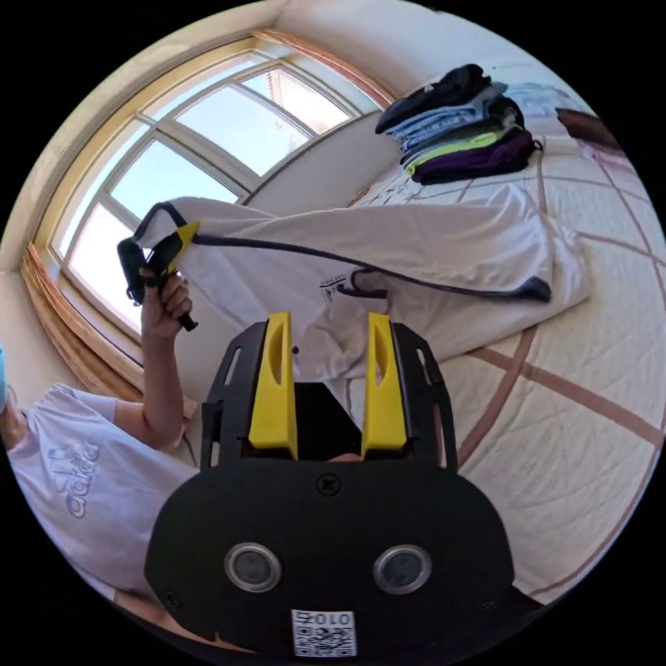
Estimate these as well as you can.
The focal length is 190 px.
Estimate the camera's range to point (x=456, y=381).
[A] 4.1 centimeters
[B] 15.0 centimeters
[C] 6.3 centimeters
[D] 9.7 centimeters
[B] 15.0 centimeters

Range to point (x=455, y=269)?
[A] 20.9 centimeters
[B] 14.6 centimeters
[A] 20.9 centimeters

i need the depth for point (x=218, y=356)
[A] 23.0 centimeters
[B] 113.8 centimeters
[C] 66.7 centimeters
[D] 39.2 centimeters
[B] 113.8 centimeters

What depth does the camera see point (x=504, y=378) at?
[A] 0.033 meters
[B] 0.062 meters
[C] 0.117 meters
[C] 0.117 meters

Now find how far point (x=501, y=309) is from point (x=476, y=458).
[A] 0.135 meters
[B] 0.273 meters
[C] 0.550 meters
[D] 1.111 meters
[A] 0.135 meters

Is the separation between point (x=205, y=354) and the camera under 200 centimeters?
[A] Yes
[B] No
[A] Yes

